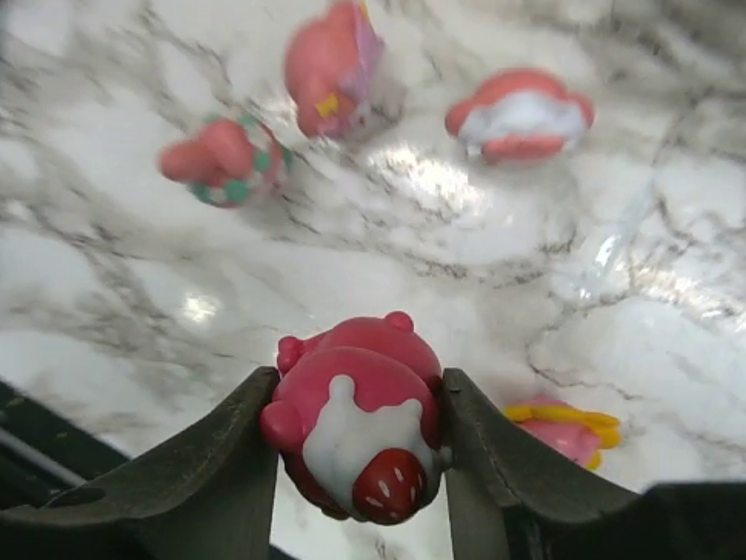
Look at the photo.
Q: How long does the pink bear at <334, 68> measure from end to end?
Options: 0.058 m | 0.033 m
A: 0.058 m
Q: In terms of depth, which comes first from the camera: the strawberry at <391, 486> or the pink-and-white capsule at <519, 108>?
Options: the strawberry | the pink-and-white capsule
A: the strawberry
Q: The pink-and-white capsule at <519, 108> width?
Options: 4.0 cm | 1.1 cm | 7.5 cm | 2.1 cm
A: 4.0 cm
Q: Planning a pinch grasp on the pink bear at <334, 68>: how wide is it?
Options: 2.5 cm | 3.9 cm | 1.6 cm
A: 3.9 cm
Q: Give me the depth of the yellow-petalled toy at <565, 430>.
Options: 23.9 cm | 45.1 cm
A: 23.9 cm
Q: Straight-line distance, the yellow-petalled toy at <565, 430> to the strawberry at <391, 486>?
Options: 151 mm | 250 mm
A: 151 mm
